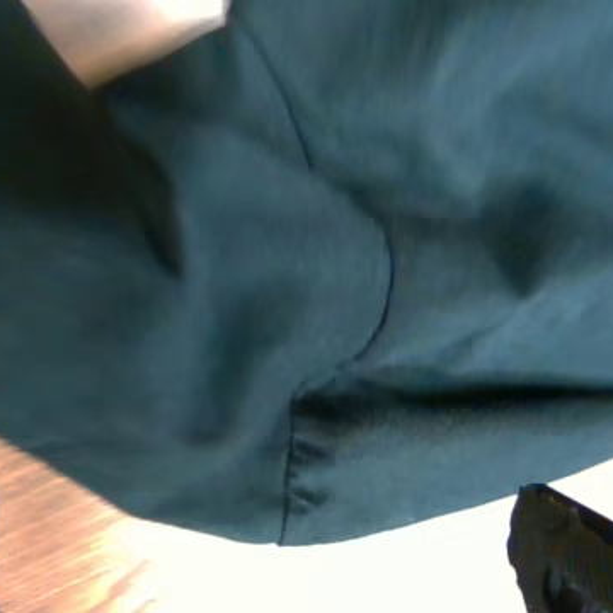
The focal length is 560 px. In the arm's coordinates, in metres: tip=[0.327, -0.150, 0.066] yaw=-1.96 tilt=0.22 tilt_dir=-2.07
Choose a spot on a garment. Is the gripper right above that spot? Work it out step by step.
Garment: at (327, 280)
Spot straight below the gripper: (196, 309)
Error right in the picture ≈ 0.038 m
Error up in the picture ≈ 0.007 m
Picture right, in the arm's axes = (cos(yaw), sin(yaw)) = (cos(-1.96), sin(-1.96)) = (-0.379, -0.925)
Picture up, in the arm's axes = (-sin(yaw), cos(yaw)) = (0.925, -0.379)
Move = error right × picture right + error up × picture up = 0.038 × (-0.379, -0.925) + 0.007 × (0.925, -0.379) = (-0.008, -0.038) m
Target = tip + move = (0.327, -0.150) + (-0.008, -0.038) = (0.319, -0.188) m
Length of the move = √((-0.008)² + (-0.038)²) = 0.039 m
Lined up (within 0.02 m)? 0.039 ≥ 0.02, so no
